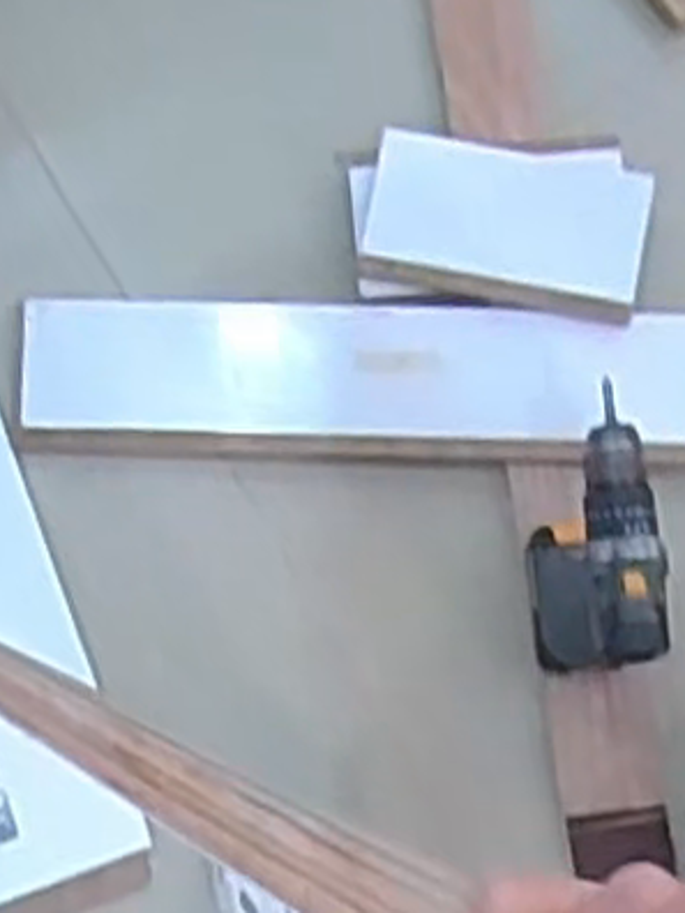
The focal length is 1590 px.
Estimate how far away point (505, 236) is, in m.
1.24
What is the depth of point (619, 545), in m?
1.12
